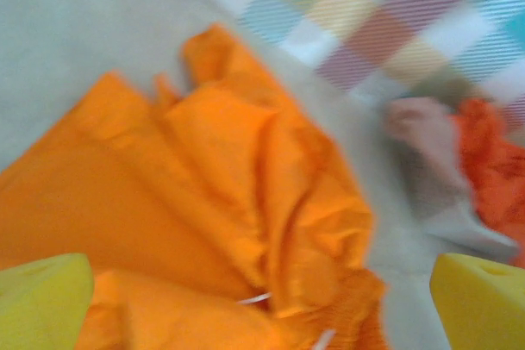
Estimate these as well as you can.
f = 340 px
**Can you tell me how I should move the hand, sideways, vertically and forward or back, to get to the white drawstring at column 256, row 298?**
Along the gripper's own axes, the white drawstring at column 256, row 298 is offset from the fingertips by 0.3 centimeters left, 21.0 centimeters down and 16.4 centimeters forward.

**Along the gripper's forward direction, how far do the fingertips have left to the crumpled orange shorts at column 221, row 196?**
Along where the gripper points, the separation between its tips and the crumpled orange shorts at column 221, row 196 is 21.8 centimeters.

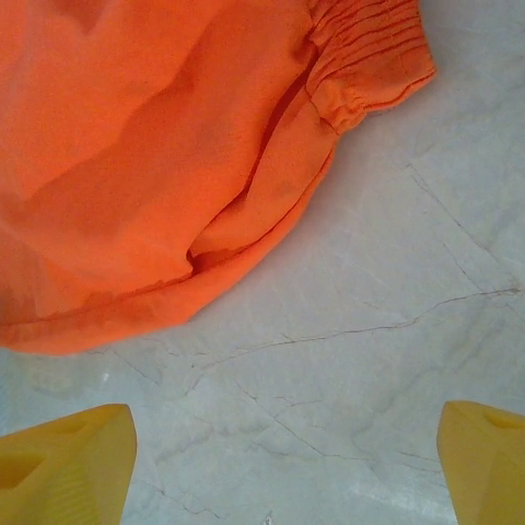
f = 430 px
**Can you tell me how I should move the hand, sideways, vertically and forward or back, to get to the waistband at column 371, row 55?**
Along the gripper's own axes, the waistband at column 371, row 55 is offset from the fingertips by 2.8 centimeters right, 7.2 centimeters up and 8.5 centimeters forward.

